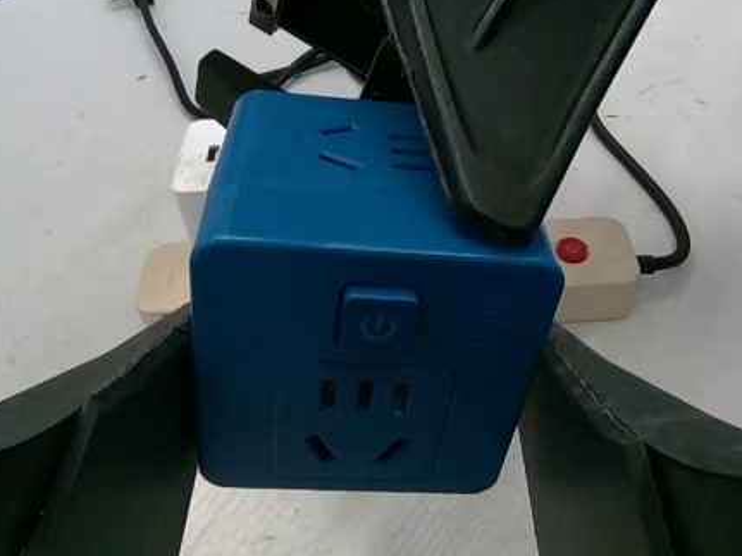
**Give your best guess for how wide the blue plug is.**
about 5.7 cm

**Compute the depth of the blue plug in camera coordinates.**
about 10.7 cm

